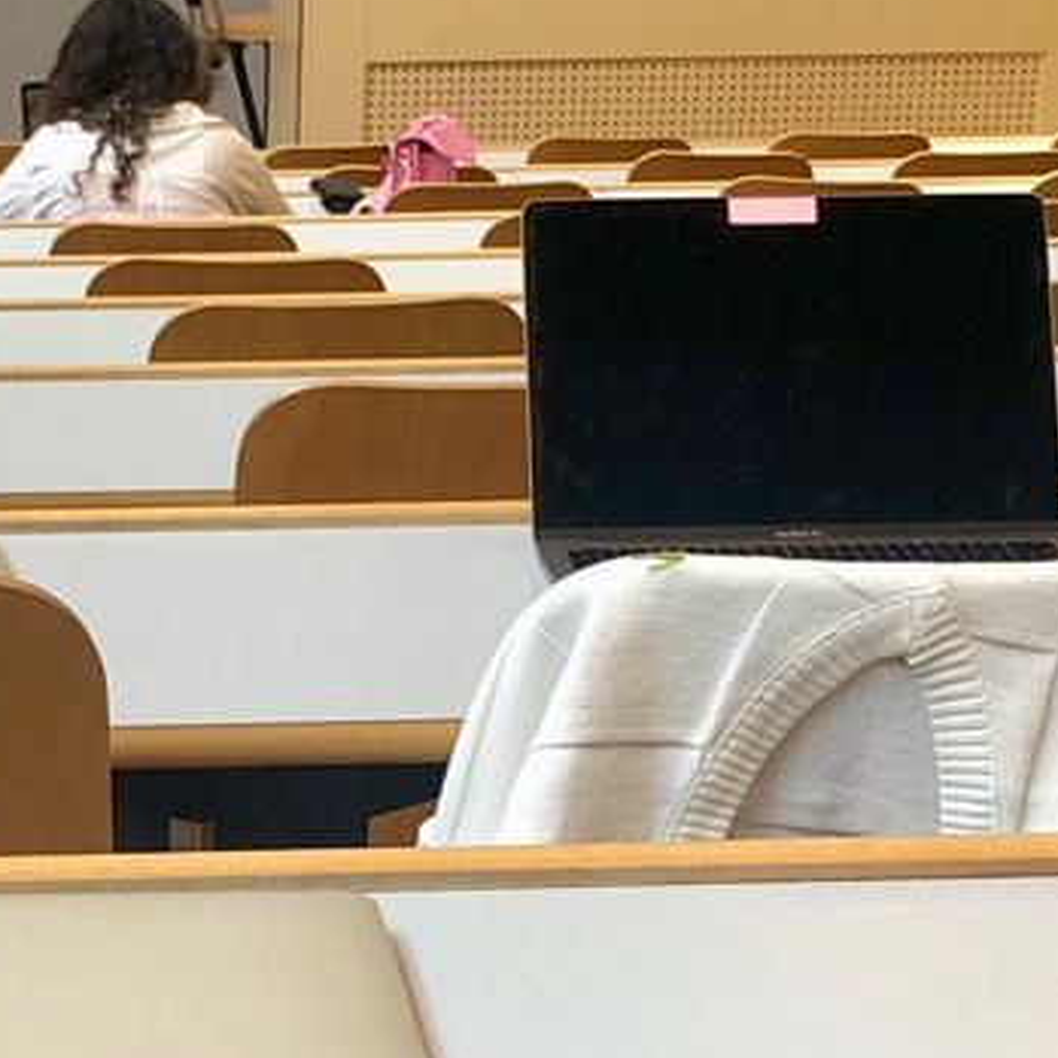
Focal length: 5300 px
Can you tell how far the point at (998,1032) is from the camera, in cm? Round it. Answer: 222cm
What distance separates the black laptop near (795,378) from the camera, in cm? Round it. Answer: 302cm
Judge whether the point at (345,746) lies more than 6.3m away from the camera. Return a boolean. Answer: False
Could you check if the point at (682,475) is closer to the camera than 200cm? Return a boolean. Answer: False
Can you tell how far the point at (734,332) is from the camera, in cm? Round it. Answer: 301cm
